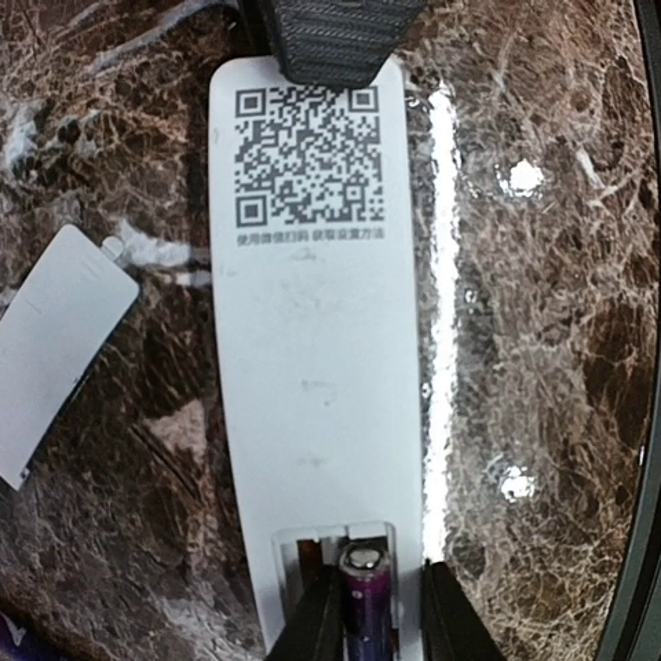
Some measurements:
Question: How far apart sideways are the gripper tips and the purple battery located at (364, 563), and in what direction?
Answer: Left: 0.004 metres.

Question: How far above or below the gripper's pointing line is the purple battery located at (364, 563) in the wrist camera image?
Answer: Up: 0.010 metres.

